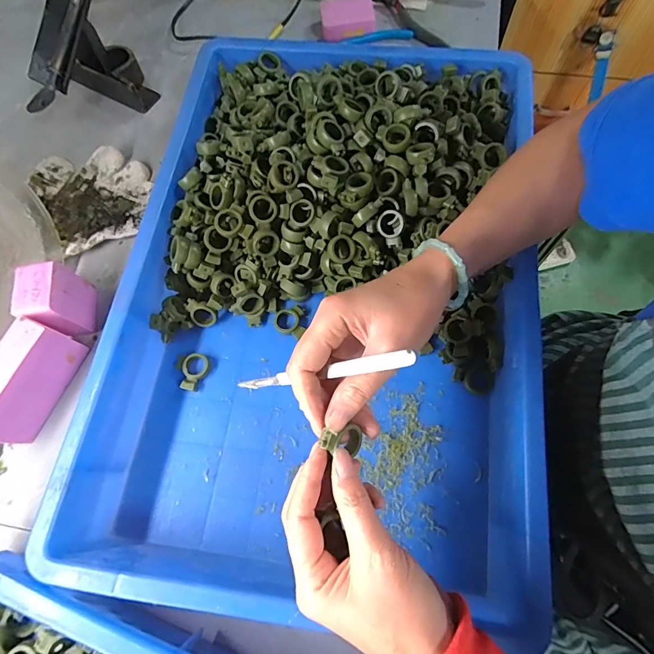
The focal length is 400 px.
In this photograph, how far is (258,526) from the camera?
0.356 meters

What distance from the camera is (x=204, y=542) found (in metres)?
0.354

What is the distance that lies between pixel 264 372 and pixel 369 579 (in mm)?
229

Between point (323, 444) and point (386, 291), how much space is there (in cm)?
10.6

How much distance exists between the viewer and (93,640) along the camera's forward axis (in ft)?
0.890

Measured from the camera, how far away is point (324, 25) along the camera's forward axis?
22.23 inches

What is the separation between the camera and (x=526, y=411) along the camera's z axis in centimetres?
30.2

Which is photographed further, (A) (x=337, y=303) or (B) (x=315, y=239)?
(B) (x=315, y=239)

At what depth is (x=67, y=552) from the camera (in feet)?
1.000

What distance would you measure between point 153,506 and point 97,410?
0.107 meters

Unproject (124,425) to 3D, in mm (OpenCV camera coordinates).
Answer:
(-185, 90, 371)

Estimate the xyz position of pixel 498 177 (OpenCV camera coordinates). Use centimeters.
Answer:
(13.6, -11.8, 31.0)

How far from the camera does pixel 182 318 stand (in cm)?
41.1

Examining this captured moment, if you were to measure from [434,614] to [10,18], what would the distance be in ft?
3.234

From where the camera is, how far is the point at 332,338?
25.3cm

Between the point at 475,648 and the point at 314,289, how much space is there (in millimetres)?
317

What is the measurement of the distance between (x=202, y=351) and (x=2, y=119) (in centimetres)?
47.0

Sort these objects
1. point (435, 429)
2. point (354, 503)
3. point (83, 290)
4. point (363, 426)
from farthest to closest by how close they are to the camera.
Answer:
point (83, 290)
point (435, 429)
point (363, 426)
point (354, 503)

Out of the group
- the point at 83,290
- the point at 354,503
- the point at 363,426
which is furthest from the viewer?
the point at 83,290

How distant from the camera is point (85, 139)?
55.2 centimetres

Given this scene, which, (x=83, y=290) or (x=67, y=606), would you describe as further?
(x=83, y=290)

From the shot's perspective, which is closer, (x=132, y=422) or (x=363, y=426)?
(x=363, y=426)

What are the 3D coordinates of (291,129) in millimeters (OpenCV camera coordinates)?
(-35, -202, 411)
